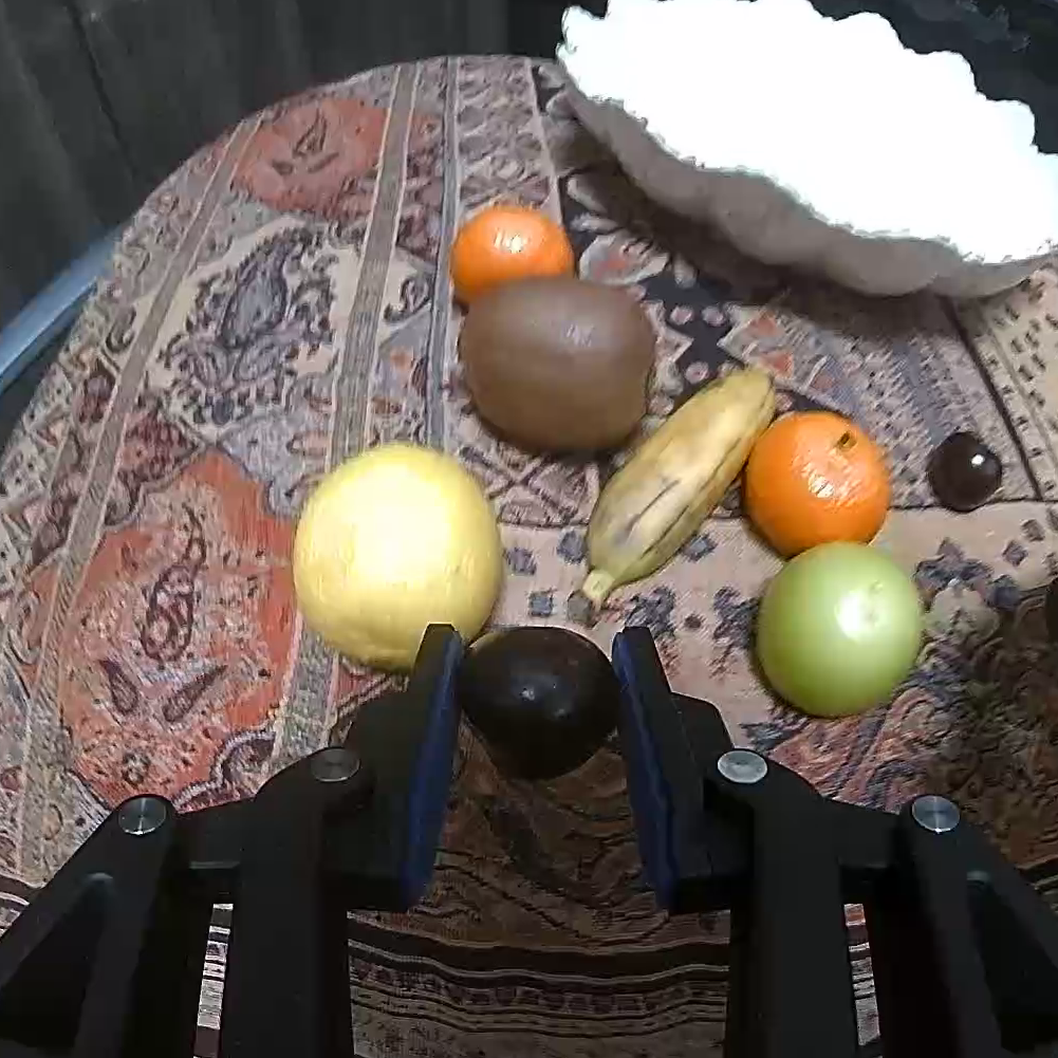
Q1. Estimate how far the kiwi seen at (558, 355) lies from the white scalloped bowl seen at (847, 155) in the physical scene.
Options: 103.2cm | 26.7cm | 52.5cm
A1. 26.7cm

Q2. Wider than 3.2cm? I mean the kiwi seen at (558, 355).
Options: No | Yes
A2. Yes

Q3. Tell me the distance between the small dark round fruit seen at (535, 689) and the yellow round fruit seen at (394, 552).
Options: 13.0cm | 28.4cm | 6.0cm
A3. 6.0cm

